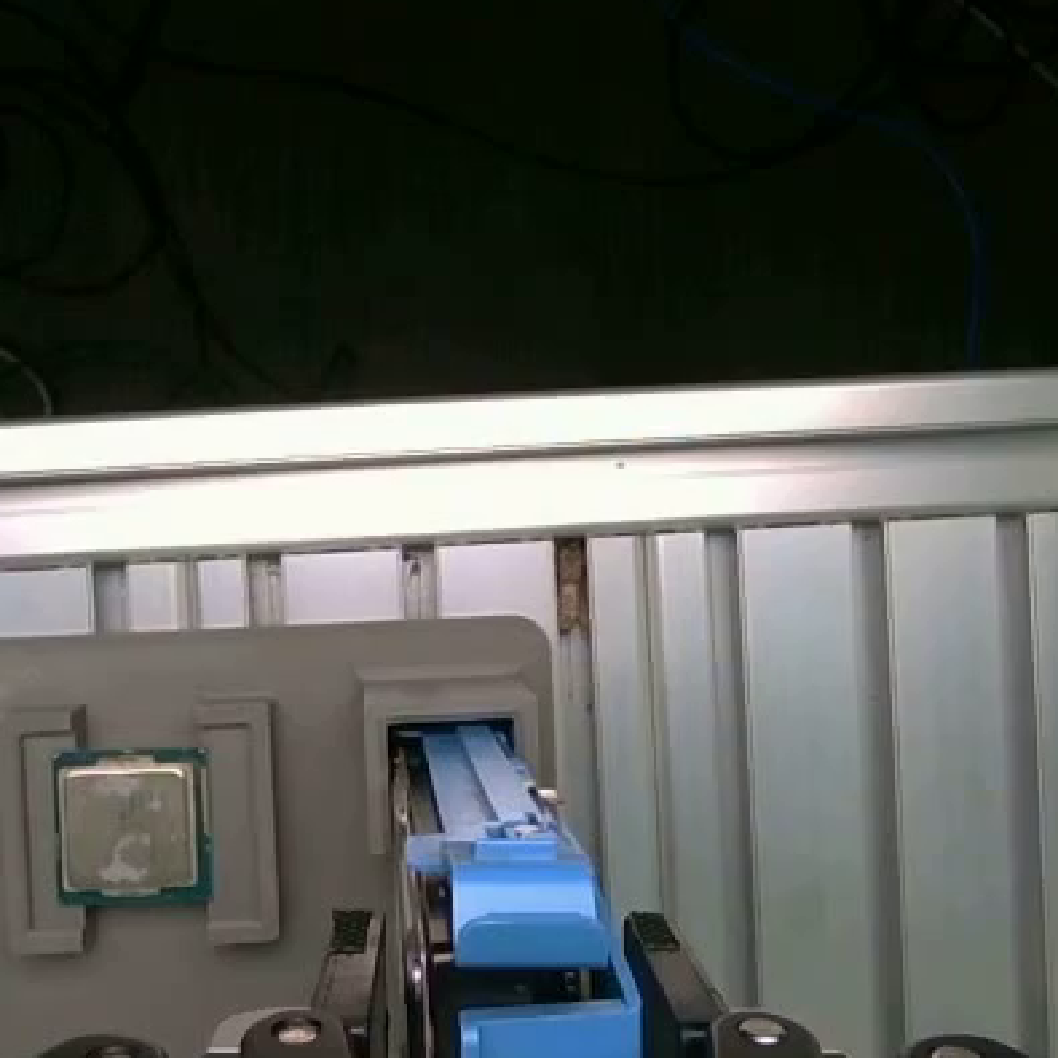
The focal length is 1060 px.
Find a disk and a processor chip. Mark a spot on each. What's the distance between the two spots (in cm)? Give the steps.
Disk: at (504, 855), depth: about 13.3 cm
Processor chip: at (129, 831), depth: about 25.4 cm
Difference across the image: about 8.9 cm
Depth difference = 25.4 - 13.3 = 12.1 cm
Distance = sqrt(difference across the image^2 + depth difference^2) = sqrt(8.9^2 + 12.1^2) = 15.0 cm
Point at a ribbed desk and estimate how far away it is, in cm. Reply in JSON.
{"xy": [933, 692], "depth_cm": 28.5}
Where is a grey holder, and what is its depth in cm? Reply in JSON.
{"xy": [290, 692], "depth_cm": 26.7}
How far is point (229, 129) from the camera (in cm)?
110.5
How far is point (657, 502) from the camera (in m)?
0.28
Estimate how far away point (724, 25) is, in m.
1.13
